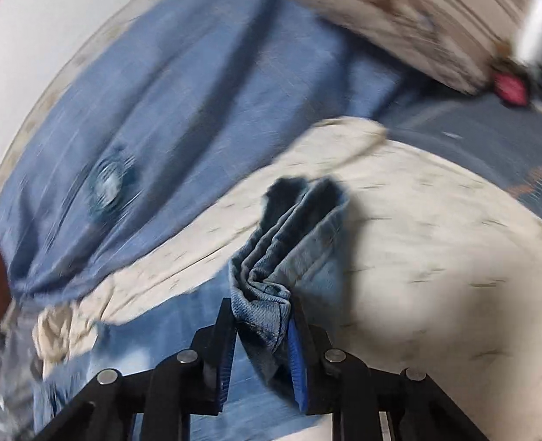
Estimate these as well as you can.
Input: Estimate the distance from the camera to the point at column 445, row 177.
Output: About 21.3 centimetres.
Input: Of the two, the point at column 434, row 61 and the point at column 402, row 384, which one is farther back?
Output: The point at column 434, row 61.
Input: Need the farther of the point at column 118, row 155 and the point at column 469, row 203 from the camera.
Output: The point at column 118, row 155.
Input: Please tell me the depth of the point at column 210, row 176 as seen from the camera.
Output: About 43.7 centimetres.
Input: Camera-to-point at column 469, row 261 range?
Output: About 15.0 centimetres.
